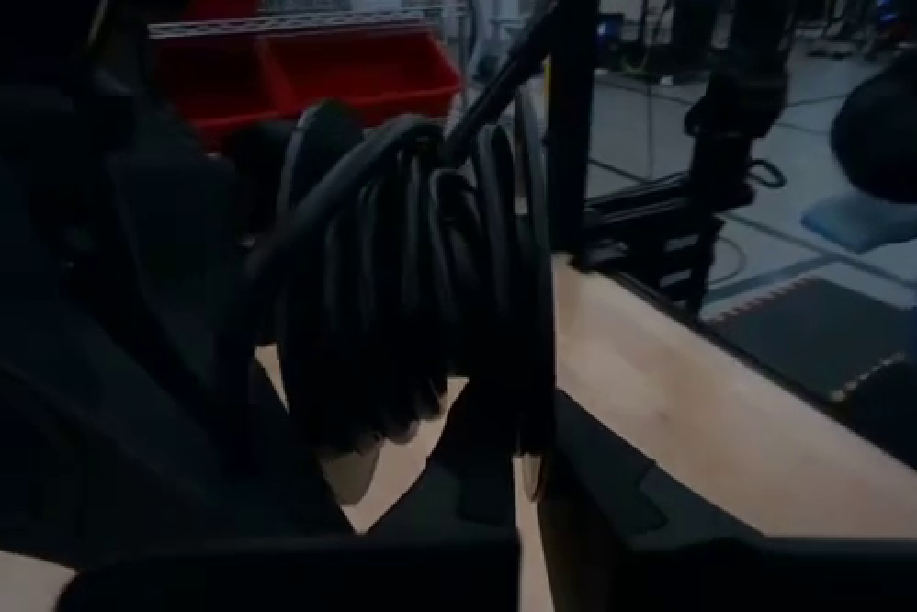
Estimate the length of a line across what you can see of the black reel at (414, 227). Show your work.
Actual size: about 5.3 cm
Opposite edges: (414, 118), (414, 425)
Size in the image = 425 - 118 = 307 px
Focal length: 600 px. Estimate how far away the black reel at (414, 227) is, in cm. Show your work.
Depth = focal length * actual size / size in the image = 600 * 5.3 / 307 = 10.4 cm
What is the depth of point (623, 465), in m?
0.074
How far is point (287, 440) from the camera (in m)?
0.094
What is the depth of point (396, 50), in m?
1.843
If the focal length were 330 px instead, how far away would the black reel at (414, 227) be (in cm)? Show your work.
Depth = focal length * actual size / size in the image = 330 * 5.3 / 307 = 5.7 cm
